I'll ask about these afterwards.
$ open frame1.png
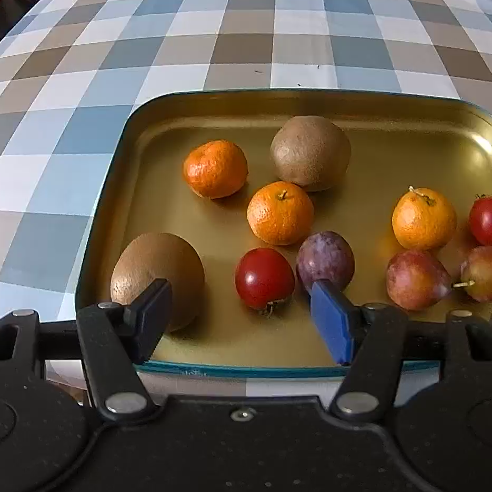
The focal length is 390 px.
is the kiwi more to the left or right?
Left
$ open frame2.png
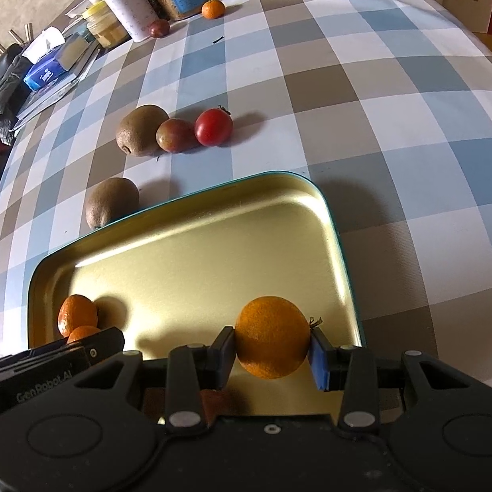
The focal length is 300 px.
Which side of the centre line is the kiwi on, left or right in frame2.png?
Left
